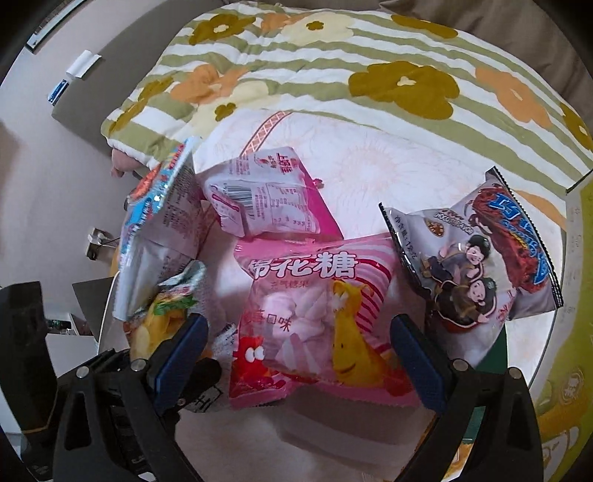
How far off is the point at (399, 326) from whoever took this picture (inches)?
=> 4 in
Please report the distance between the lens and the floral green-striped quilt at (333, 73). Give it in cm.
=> 43 cm
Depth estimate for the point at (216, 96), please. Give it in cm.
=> 49 cm
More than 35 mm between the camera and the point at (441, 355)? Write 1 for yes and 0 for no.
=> 1
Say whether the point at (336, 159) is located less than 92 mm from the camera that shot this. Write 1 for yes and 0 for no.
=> 0
